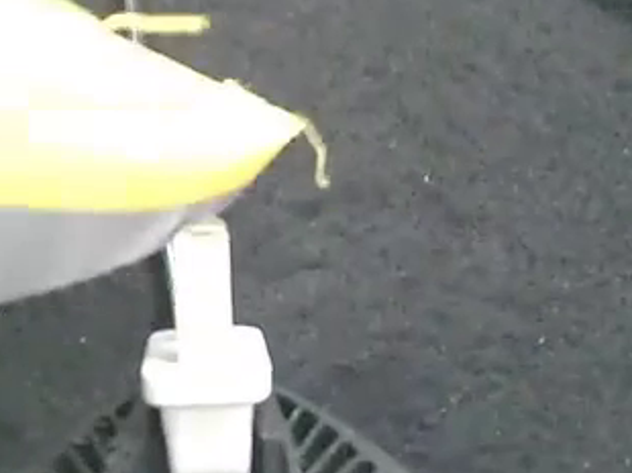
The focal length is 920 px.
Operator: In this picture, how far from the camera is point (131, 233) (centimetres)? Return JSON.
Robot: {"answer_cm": 8.6}
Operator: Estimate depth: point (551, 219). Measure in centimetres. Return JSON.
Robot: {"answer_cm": 20.6}
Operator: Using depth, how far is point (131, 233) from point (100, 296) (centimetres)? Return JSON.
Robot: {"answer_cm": 9.0}
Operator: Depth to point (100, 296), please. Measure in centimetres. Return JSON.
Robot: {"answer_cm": 17.2}
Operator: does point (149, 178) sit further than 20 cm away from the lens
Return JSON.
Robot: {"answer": false}
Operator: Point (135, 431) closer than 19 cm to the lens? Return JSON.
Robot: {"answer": true}
